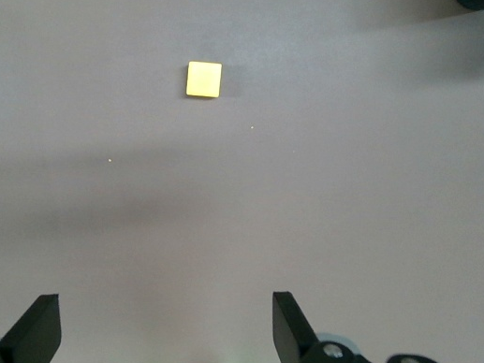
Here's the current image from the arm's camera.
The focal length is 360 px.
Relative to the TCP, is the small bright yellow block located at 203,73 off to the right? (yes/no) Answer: yes
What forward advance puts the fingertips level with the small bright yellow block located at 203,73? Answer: 397 millimetres
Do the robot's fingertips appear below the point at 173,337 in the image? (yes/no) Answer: no
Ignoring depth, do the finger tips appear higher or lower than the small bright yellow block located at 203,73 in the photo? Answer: lower
